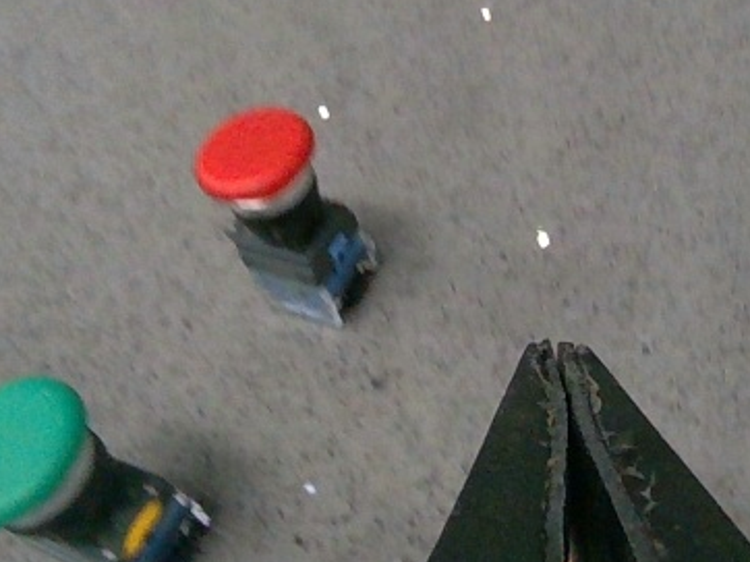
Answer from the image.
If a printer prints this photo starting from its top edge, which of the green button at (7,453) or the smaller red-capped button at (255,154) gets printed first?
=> the smaller red-capped button
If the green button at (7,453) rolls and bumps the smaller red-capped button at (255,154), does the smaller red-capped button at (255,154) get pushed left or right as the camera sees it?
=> right
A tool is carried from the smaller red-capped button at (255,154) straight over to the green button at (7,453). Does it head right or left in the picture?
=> left
